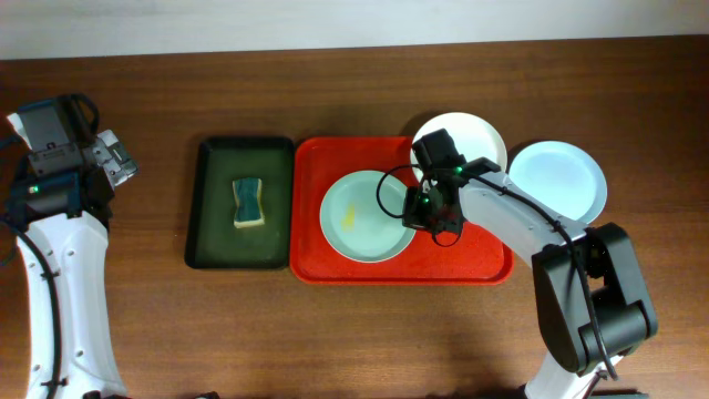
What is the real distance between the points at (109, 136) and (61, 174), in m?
0.21
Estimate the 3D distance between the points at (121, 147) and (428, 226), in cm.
47.6
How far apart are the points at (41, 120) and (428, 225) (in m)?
0.56
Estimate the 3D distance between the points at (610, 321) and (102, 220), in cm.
50.6
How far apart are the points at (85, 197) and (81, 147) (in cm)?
9.4
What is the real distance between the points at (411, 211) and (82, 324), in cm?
52.8
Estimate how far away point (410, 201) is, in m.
0.84
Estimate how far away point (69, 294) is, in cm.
43.5
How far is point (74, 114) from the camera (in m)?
0.55
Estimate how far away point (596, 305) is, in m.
0.49
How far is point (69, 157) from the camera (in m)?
0.53
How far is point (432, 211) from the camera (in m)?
0.79
